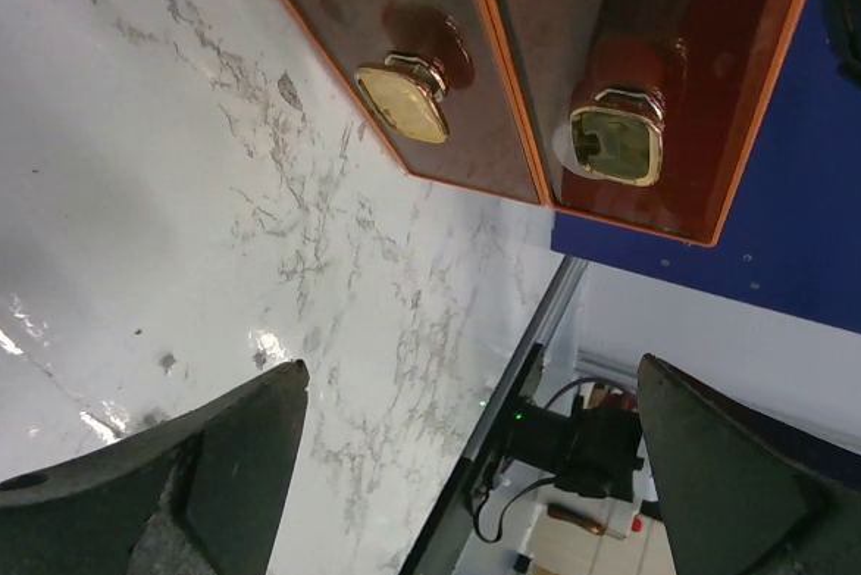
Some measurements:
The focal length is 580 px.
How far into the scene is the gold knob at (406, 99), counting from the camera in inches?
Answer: 7.3 inches
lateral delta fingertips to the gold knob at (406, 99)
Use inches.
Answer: 0.8 inches left
